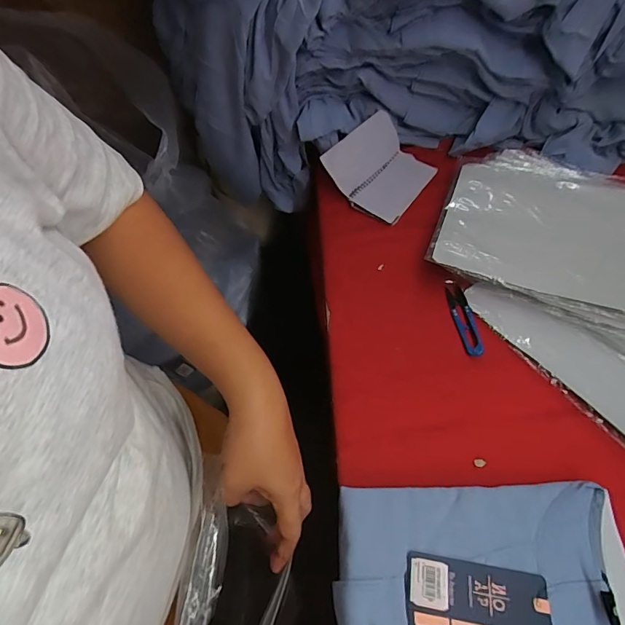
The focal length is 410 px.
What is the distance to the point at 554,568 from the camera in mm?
367

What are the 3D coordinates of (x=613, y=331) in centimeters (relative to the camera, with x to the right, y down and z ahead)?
(36.1, 2.3, 48.9)

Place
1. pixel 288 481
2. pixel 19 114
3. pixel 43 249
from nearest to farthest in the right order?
pixel 43 249 → pixel 19 114 → pixel 288 481

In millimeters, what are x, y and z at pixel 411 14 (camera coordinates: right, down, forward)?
(137, -412, 566)

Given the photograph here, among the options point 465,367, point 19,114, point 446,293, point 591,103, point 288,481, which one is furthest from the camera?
point 591,103

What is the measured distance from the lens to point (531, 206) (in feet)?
1.927

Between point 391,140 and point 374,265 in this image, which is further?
point 391,140

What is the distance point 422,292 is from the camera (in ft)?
1.849

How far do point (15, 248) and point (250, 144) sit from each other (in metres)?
0.560

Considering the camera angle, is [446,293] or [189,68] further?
[189,68]

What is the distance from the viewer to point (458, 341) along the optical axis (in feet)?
1.713

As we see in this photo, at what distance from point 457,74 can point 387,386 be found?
0.480 m

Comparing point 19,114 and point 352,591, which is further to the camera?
point 352,591

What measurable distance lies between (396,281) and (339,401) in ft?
0.627

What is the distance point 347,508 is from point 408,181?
0.499m

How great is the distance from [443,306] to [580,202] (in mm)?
253

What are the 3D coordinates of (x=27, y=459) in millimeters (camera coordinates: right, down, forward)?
(-123, 63, 176)

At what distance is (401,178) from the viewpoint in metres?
0.671

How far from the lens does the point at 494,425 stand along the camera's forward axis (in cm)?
46.9

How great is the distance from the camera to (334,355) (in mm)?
525

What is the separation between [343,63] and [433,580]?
657 millimetres

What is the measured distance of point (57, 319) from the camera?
0.197 meters

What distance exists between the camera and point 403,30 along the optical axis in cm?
56.7
